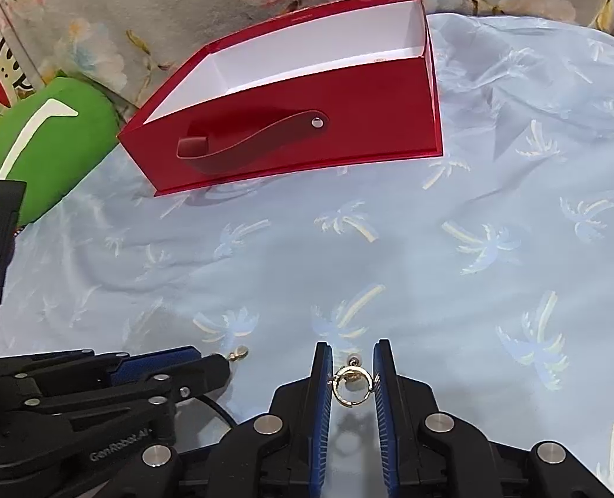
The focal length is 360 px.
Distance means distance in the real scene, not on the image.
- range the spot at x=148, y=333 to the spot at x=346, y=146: 8.8 inches
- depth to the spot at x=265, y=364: 7.8 inches
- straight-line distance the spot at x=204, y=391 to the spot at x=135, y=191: 14.4 inches
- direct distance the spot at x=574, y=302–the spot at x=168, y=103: 18.8 inches
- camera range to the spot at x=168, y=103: 16.8 inches
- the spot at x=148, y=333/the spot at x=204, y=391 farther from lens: the spot at x=148, y=333
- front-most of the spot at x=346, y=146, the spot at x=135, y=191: the spot at x=346, y=146
